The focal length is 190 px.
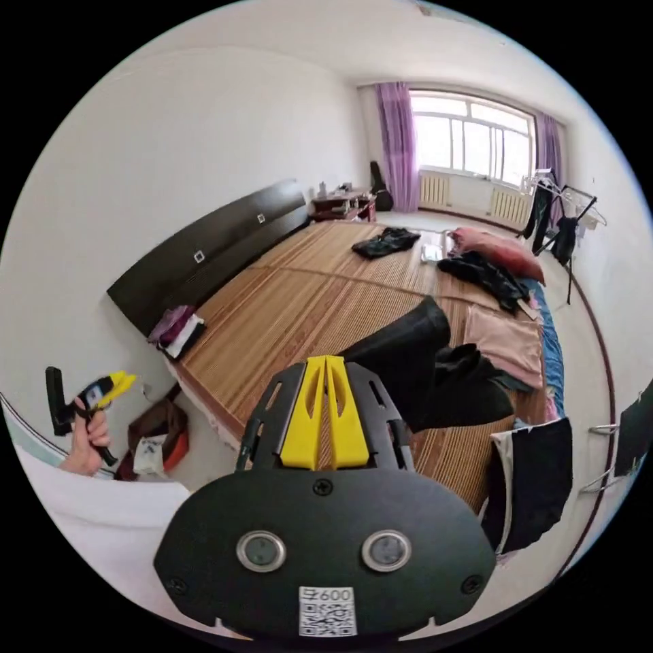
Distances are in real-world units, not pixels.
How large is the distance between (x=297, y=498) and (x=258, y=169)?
163.7 cm

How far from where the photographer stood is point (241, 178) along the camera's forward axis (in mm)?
963

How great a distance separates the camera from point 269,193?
1.175m

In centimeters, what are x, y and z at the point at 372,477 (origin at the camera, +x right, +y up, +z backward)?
(1.3, -4.1, -4.6)

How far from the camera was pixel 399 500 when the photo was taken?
0.038m

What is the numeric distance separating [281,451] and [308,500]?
0.023 metres

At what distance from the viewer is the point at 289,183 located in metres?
1.273

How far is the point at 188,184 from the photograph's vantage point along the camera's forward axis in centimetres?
72.2

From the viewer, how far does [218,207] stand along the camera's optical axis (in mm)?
934

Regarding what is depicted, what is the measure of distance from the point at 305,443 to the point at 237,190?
146.6cm

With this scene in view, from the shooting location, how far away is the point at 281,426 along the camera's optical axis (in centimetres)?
6.9

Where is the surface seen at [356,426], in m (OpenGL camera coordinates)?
(0.012, -0.035, -0.069)

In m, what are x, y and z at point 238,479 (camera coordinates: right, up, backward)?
(-0.026, -0.043, -0.044)

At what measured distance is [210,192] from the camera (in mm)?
853

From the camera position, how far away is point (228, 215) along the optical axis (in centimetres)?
100.5

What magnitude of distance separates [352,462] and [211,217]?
1.340 m

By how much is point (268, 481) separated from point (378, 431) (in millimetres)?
43
